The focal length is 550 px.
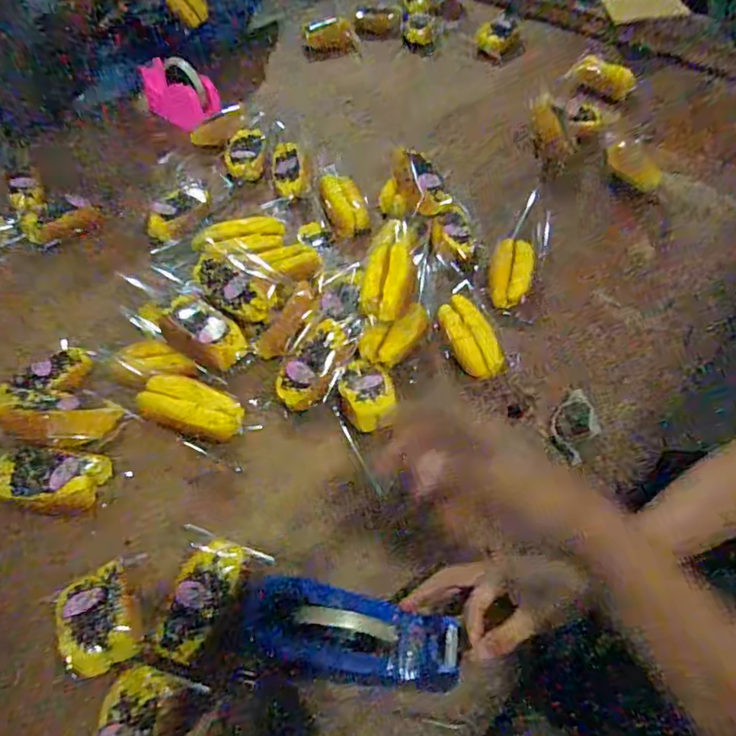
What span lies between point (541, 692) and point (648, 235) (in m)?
0.771

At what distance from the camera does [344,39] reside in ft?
4.415

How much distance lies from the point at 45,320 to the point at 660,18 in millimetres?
1375

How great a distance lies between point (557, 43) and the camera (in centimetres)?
127.8

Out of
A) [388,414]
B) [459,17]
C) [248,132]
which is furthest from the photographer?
[459,17]

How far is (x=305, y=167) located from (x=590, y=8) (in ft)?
2.903

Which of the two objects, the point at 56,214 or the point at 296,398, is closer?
the point at 296,398

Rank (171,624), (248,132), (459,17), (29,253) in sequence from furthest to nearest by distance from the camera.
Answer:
1. (459,17)
2. (248,132)
3. (29,253)
4. (171,624)

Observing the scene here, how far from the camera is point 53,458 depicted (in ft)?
2.095

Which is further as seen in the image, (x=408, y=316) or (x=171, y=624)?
(x=408, y=316)

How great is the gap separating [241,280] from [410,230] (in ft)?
0.902

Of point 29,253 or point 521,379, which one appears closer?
point 521,379

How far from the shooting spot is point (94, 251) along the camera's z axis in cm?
93.3

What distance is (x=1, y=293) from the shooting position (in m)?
0.847

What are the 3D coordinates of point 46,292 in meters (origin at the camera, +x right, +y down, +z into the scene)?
(-0.513, -0.120, 0.883)

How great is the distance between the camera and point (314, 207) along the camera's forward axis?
960 millimetres

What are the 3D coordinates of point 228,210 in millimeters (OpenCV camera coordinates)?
(-246, -278, 977)

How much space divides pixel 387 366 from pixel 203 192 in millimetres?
488

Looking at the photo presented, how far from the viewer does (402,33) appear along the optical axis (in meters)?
1.330

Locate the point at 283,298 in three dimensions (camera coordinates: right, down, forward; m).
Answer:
(-0.114, -0.094, 0.745)

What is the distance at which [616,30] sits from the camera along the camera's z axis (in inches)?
49.98

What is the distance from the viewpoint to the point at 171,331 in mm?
724

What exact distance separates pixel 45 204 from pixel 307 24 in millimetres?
808
